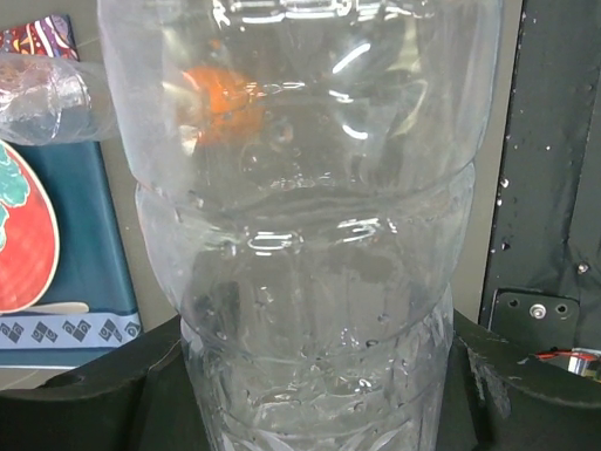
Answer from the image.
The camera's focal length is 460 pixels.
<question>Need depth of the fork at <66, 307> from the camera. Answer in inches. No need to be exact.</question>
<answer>Roughly 22 in from the viewpoint.</answer>
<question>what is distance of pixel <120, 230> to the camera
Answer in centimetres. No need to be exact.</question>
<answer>It's roughly 52 cm from the lens.</answer>
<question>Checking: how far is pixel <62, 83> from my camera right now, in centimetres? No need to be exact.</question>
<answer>34 cm, roughly.</answer>
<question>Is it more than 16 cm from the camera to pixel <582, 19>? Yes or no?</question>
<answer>yes</answer>
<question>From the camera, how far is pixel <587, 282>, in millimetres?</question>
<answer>Roughly 380 mm.</answer>
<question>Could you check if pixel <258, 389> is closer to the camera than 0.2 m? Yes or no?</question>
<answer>yes</answer>
